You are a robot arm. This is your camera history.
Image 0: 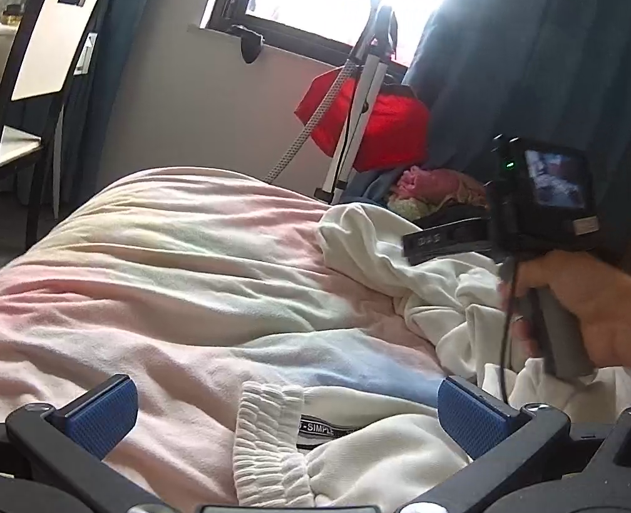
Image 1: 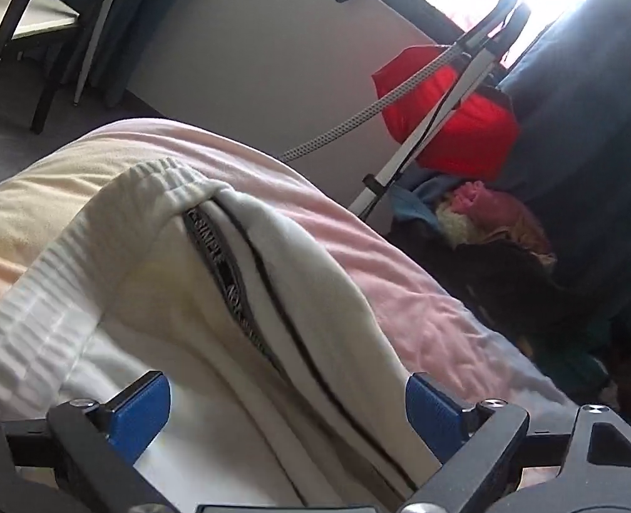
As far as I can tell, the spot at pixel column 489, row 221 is 122.1 centimetres from the camera.
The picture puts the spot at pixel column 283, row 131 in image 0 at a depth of 175.3 centimetres.
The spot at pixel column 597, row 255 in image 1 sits 145.1 centimetres from the camera.
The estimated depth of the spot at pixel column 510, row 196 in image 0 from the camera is 33.6 centimetres.
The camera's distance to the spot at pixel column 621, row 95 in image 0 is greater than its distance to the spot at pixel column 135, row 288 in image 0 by 115.1 centimetres.
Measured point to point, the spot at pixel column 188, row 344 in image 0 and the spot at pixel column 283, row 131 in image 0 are 149.1 centimetres apart.
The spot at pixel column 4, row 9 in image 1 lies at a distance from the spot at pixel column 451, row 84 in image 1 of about 108.6 centimetres.
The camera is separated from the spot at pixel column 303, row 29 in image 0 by 170.8 centimetres.
